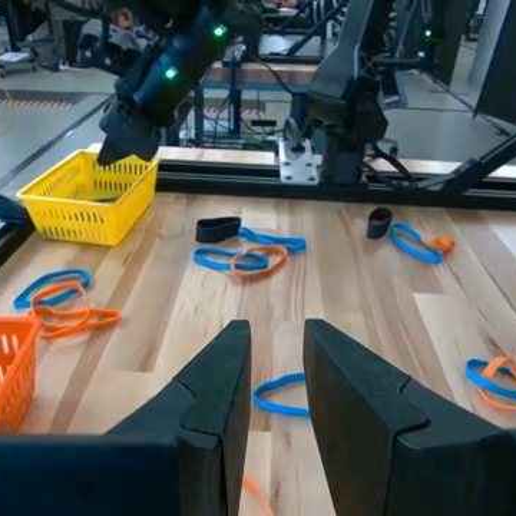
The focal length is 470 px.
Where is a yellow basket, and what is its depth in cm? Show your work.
Pixel: (82, 205)
Endpoints: (23, 188), (148, 205)
Size in the image = sqrt((148 - 23)^2 + (205 - 188)^2) = 126 px
True size: about 13.7 cm
Distance from the camera = focal length * true size / size in the image = 470 * 13.7 / 126 = 51.1 cm
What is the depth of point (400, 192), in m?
0.61
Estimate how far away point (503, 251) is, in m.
0.52
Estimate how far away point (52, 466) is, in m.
0.04
